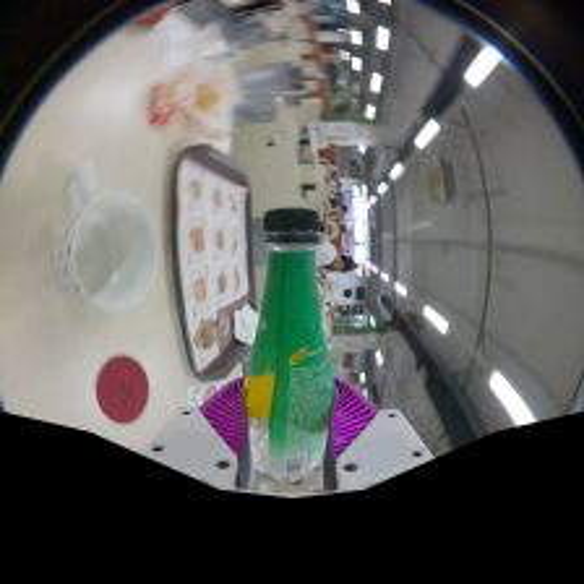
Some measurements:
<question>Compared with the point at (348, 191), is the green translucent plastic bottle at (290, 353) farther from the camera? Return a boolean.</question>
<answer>false</answer>
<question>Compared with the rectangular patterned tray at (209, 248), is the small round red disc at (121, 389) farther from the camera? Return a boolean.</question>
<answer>false</answer>
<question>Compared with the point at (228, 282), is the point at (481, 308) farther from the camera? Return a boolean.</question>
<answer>true</answer>
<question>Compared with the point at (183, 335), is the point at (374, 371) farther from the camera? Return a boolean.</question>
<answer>true</answer>
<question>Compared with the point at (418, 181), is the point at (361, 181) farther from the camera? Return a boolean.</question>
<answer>true</answer>
